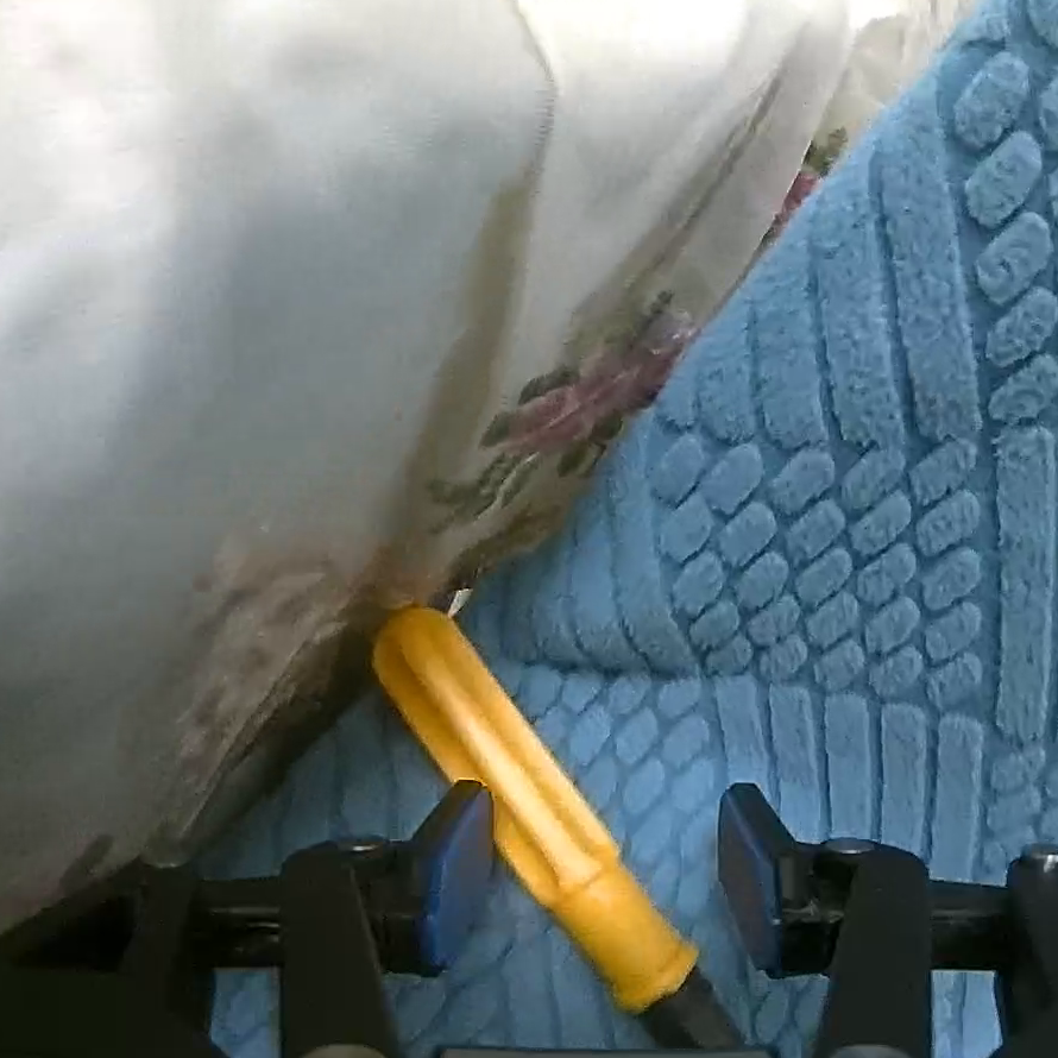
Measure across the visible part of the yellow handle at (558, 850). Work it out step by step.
Real size ≈ 8.6 cm
Edges: (387, 617), (667, 998)
Apparent size = √((667 − 387)² + (998 − 617)²) = 473 px
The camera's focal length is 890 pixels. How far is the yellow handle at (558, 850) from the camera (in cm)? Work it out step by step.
Distance = focal length × real size ÷ apparent size = 890 × 8.6 ÷ 473 = 16.2 cm
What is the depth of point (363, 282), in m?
0.091
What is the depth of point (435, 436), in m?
0.133
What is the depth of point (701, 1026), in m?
0.154
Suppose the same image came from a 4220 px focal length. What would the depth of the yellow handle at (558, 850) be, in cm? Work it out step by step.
Distance = focal length × real size ÷ apparent size = 4220 × 8.6 ÷ 473 = 76.7 cm
